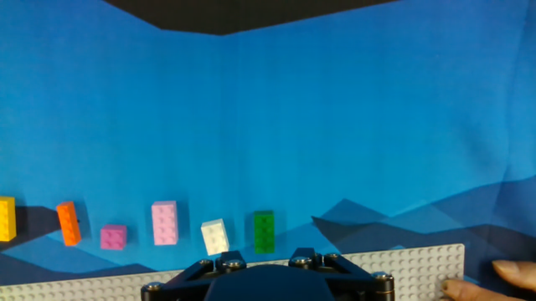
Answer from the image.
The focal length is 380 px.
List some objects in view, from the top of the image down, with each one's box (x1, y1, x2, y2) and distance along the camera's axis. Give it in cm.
yellow lego brick: [0, 196, 17, 242]; 28.4 cm
light pink lego brick: [152, 201, 178, 245]; 28.8 cm
orange lego brick: [57, 202, 81, 246]; 28.7 cm
green lego brick: [254, 211, 275, 253]; 29.4 cm
white lego brick: [201, 219, 229, 256]; 29.4 cm
light pink lego brick: [100, 225, 126, 250]; 29.0 cm

